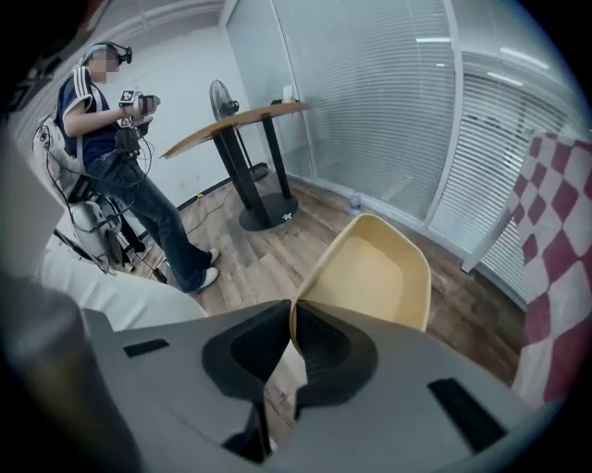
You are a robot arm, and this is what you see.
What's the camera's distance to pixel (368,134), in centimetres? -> 66.9 centimetres
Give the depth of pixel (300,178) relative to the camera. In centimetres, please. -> 152.3 centimetres
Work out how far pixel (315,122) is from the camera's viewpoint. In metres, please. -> 0.914 metres
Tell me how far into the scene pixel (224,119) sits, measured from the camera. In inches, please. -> 15.3 inches
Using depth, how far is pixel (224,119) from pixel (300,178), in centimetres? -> 119.3 centimetres
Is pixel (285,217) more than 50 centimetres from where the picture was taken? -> yes
